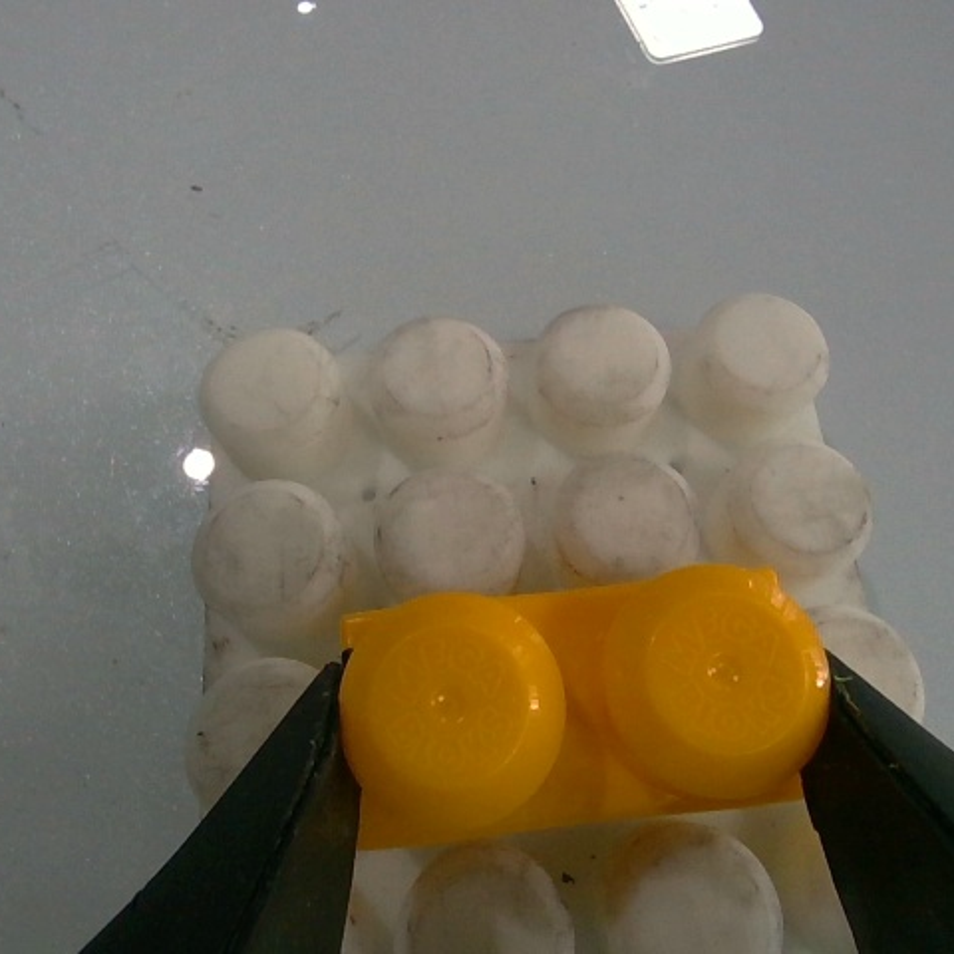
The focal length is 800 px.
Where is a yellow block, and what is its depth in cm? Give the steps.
Pixel: (668, 694)
Edge pixels: (342, 730), (827, 670)
Size in the image = √((827 - 342)² + (730 - 670)²) = 489 px
Physical size ≈ 5.3 cm
Distance = focal length × physical size / size in the image = 800 × 5.3 / 489 = 8.7 cm
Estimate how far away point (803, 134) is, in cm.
20.5
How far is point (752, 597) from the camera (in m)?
0.088
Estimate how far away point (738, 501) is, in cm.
13.7
